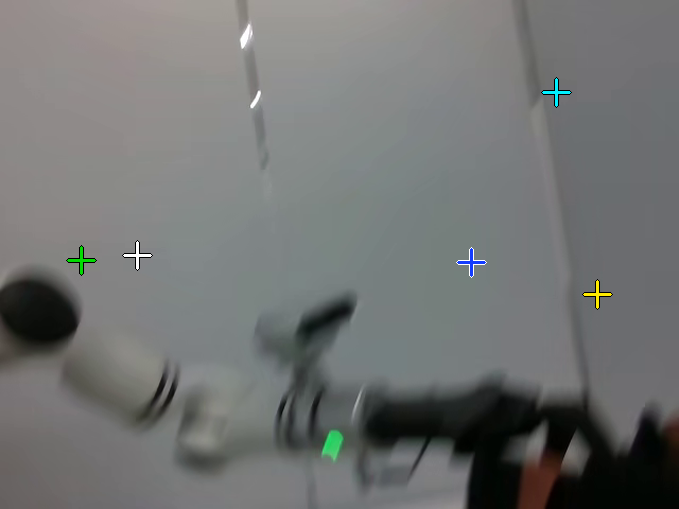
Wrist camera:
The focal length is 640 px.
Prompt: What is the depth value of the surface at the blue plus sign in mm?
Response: ~910 millimetres

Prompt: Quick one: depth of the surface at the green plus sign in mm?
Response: ~808 millimetres

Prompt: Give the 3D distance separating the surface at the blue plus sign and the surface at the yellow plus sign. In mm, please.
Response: ~176 millimetres

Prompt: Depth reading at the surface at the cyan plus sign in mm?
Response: ~941 millimetres

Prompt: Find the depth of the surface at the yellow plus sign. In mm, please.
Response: ~894 millimetres

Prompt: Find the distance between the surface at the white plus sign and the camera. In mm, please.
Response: ~822 millimetres

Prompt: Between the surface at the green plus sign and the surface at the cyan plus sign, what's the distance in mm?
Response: ~694 millimetres

